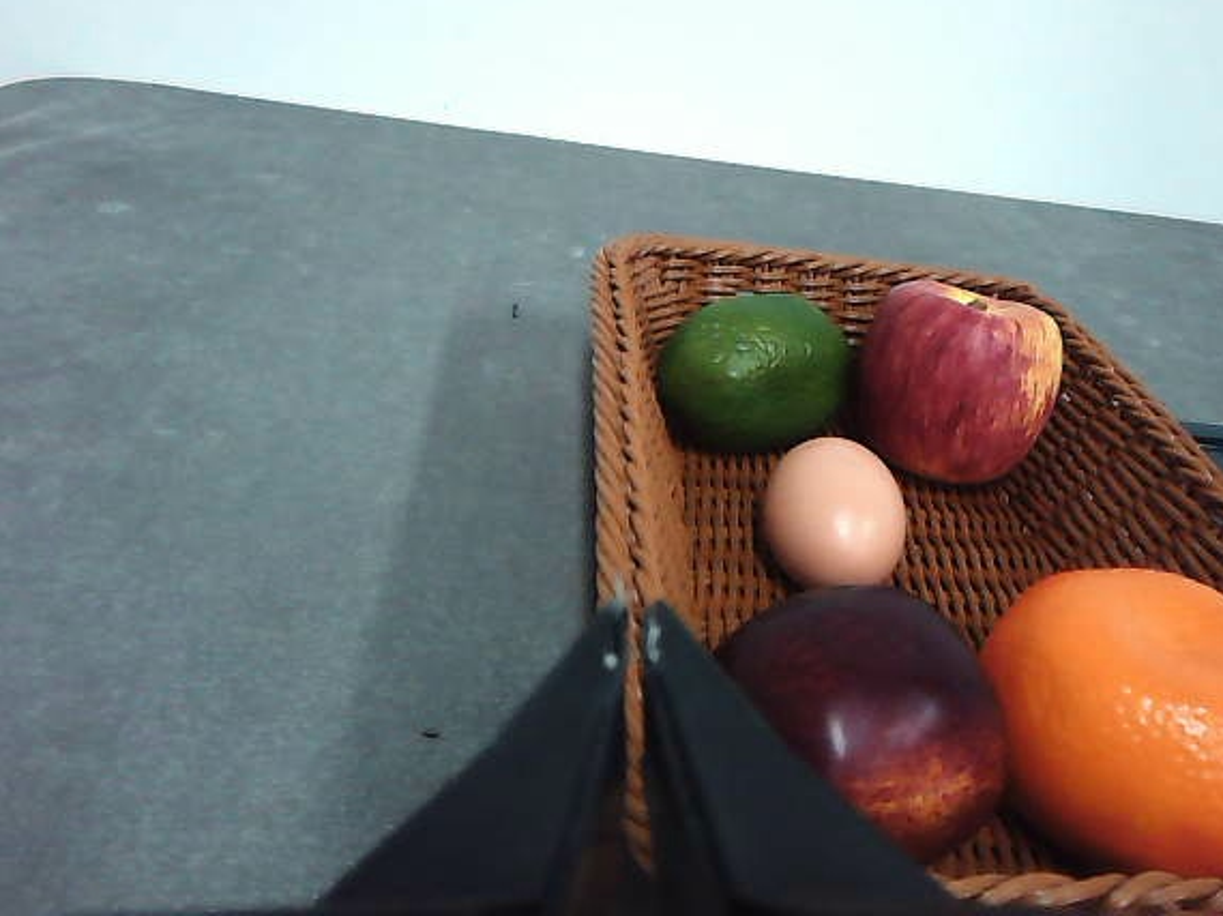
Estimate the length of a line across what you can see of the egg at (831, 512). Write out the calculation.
Real size: about 4.4 cm
Opposite edges: (760, 512), (906, 512)
Size in the image = 906 - 760 = 146 px
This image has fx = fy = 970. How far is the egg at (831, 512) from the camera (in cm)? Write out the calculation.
Distance = focal length * real size / size in the image = 970 * 4.4 / 146 = 29.2 cm
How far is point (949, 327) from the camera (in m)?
0.339
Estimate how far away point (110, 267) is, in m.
0.447
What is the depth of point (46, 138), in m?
0.572
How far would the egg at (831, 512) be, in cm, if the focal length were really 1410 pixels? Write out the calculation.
Distance = focal length * real size / size in the image = 1410 * 4.4 / 146 = 42.5 cm
